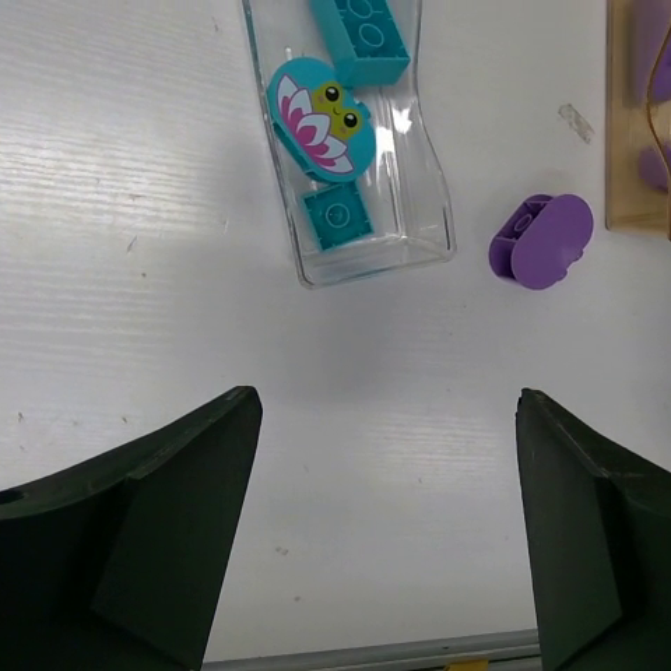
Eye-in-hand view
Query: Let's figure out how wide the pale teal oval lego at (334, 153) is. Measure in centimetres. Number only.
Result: 4.2
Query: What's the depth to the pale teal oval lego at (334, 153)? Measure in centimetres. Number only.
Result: 27.6
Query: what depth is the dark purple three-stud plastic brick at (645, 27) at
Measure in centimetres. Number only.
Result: 33.8
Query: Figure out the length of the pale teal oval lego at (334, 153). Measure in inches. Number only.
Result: 2.4
